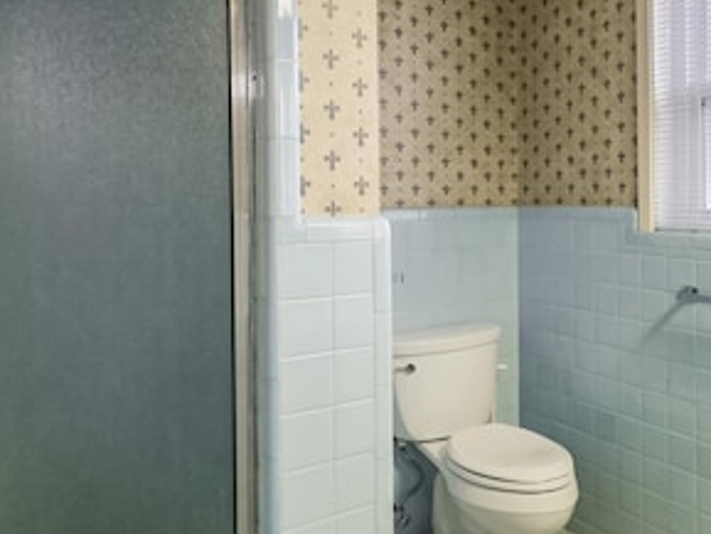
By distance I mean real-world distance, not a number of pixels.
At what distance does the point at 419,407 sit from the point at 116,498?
1.05 meters

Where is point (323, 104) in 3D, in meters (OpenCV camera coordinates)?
(-0.06, -0.36, 1.55)

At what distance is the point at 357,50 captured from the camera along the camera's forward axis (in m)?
1.57

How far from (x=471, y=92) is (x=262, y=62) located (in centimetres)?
130

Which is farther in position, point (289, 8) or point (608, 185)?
point (608, 185)

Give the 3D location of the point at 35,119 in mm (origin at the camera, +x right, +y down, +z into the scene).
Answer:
(-595, -295, 1486)

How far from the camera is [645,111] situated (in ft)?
6.97

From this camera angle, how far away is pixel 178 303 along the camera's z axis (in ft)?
5.31

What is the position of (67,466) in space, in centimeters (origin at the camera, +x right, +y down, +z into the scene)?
(-54, 38, 159)

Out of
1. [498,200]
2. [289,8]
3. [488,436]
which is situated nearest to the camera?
[289,8]

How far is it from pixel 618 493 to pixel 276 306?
5.05 feet

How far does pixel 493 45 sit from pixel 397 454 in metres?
1.61

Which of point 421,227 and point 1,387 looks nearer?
point 1,387

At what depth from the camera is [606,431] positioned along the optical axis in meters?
2.42

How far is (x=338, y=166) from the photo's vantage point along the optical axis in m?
1.58

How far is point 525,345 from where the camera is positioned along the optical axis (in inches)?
109

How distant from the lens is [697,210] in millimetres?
2044

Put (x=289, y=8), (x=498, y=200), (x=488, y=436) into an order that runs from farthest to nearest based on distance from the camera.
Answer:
(x=498, y=200) → (x=488, y=436) → (x=289, y=8)

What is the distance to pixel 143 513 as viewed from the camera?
165cm

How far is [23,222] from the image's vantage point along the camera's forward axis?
150cm

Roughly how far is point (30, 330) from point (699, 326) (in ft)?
5.72

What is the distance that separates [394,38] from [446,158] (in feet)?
1.60

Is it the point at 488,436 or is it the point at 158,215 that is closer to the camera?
the point at 158,215
